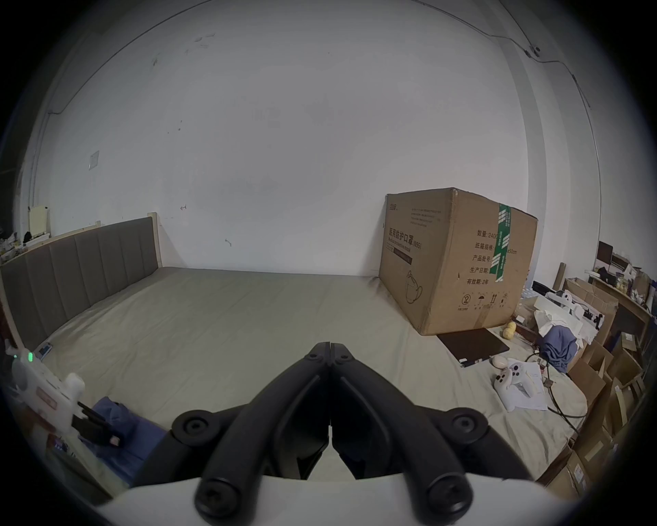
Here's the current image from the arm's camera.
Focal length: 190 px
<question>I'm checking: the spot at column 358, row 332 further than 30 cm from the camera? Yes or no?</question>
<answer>yes</answer>
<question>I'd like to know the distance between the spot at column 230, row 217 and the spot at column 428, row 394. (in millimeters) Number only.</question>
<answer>1209</answer>
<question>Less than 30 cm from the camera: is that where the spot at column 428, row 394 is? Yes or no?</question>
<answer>no</answer>
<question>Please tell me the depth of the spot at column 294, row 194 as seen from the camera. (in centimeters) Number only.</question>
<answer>102.6</answer>
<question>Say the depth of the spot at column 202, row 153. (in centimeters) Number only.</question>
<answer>90.4</answer>
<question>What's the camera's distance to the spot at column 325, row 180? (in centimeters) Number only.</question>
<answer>101.2</answer>
